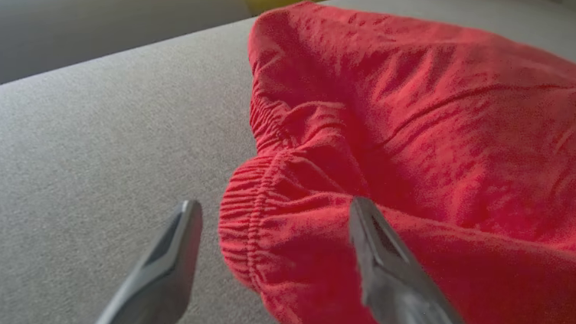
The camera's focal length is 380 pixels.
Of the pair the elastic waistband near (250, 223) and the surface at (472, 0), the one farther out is the surface at (472, 0).
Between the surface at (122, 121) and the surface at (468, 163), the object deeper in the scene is the surface at (122, 121).
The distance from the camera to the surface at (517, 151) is 5.9 in.
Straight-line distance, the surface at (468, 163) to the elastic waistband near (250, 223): 3.5 in.
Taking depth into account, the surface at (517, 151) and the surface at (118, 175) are 7.2 in apart.
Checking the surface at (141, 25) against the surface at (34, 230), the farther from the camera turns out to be the surface at (141, 25).
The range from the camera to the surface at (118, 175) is 7.6 in.
